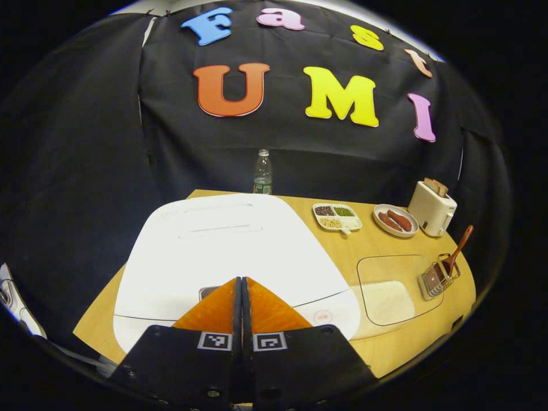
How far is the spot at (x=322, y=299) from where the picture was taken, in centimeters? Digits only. 15.3
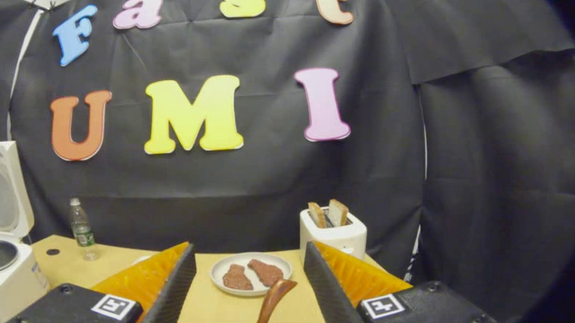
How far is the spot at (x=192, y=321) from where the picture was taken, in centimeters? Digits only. 31.6
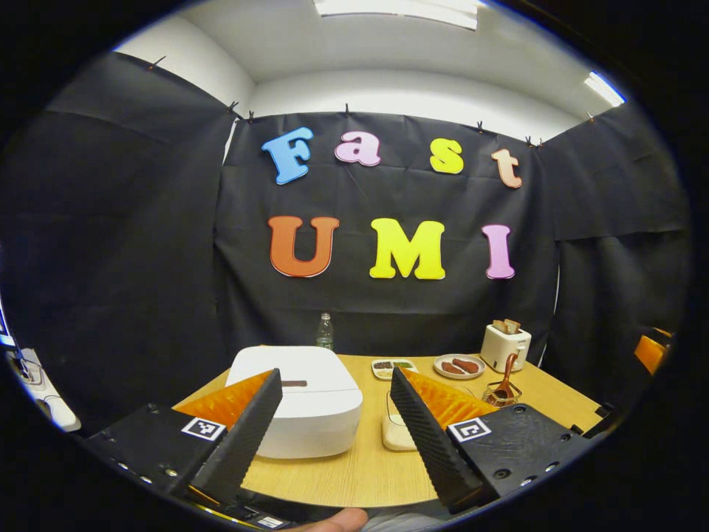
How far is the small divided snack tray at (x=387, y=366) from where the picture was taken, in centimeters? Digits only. 77.0
